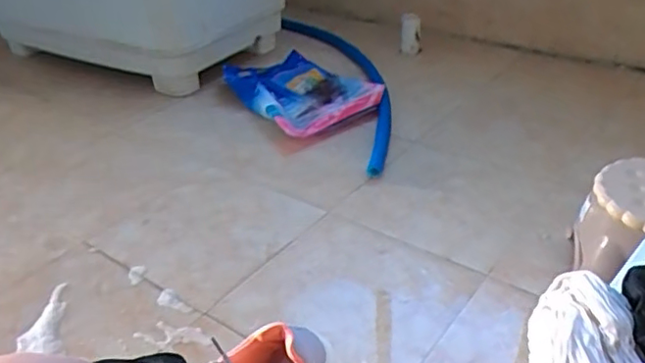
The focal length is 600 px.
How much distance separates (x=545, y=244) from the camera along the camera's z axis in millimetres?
975

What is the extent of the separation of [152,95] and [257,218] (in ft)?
2.07

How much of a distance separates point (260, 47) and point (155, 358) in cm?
117.3

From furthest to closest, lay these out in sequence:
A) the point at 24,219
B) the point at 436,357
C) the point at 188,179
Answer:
the point at 188,179
the point at 24,219
the point at 436,357

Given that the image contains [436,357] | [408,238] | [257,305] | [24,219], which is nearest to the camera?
[436,357]

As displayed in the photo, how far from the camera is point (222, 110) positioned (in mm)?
1451

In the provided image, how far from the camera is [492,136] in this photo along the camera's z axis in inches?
50.99

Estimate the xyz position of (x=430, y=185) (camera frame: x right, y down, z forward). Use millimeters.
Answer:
(204, 8, 1125)

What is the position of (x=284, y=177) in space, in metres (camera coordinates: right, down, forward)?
(-0.076, -0.009, 1.201)

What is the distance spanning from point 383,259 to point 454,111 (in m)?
0.60

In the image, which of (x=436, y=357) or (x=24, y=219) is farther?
(x=24, y=219)

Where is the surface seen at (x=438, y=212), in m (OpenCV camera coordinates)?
(0.204, 0.054, 1.050)

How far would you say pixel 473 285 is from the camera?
35.77 inches

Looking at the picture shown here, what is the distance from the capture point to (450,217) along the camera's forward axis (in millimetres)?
1044

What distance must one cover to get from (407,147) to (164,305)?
62.7 cm

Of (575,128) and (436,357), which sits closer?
(436,357)

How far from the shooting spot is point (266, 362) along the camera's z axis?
63.2 cm

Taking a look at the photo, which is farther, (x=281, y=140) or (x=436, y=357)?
(x=281, y=140)

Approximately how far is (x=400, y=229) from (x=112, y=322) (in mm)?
483

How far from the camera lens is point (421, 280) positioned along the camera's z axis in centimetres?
92.6

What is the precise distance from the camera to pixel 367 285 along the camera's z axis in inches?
36.40

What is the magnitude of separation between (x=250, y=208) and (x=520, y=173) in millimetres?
522

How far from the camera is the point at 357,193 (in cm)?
112.9
